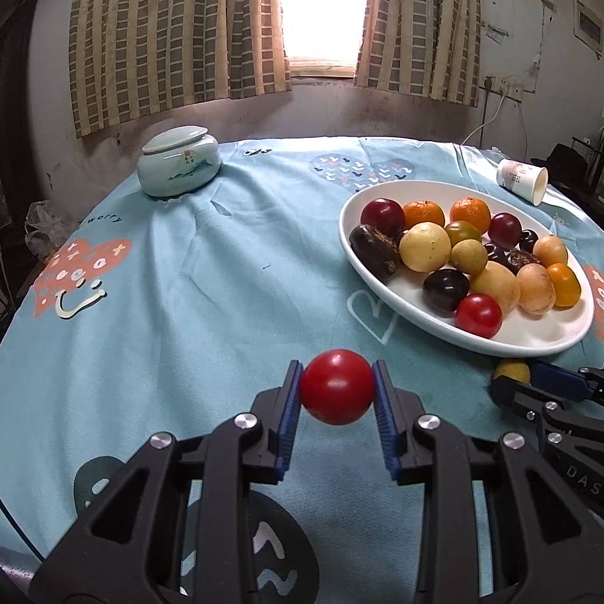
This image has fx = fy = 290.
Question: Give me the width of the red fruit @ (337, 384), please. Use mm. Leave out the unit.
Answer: 29

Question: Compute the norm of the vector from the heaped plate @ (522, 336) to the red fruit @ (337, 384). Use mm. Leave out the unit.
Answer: 167

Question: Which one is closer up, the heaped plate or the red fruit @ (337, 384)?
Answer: red fruit

